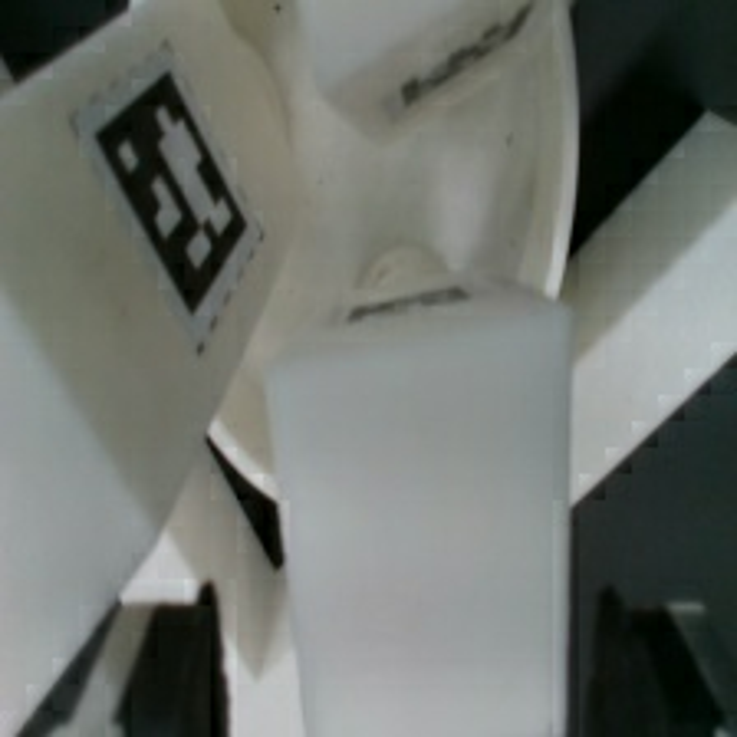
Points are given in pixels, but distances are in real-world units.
Q: How distant is the spot at pixel [192, 281] from the spot at pixel [514, 274]?
A: My estimate is 8.5 centimetres.
Q: Distance to the spot at pixel [248, 686] exceeds distance to the spot at pixel [508, 422] by how much?
A: Estimated 9.0 centimetres.
Q: Is the spot at pixel [192, 281] further away from the camera than the spot at pixel [248, 172]?
A: No
Q: Which is the more faraway one, the spot at pixel [633, 455] or the spot at pixel [514, 274]?
A: That's the spot at pixel [633, 455].
